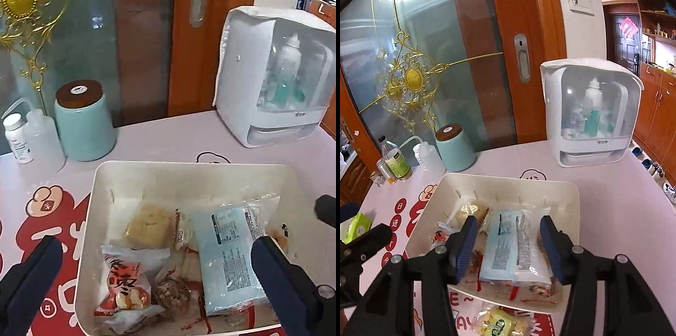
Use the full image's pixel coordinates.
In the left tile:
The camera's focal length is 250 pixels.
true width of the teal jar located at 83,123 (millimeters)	100
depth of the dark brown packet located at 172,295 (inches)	11.1
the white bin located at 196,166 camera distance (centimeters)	36.6
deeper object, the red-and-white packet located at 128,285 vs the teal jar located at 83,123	teal jar
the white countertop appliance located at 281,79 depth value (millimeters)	420
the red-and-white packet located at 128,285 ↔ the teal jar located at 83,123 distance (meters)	0.278
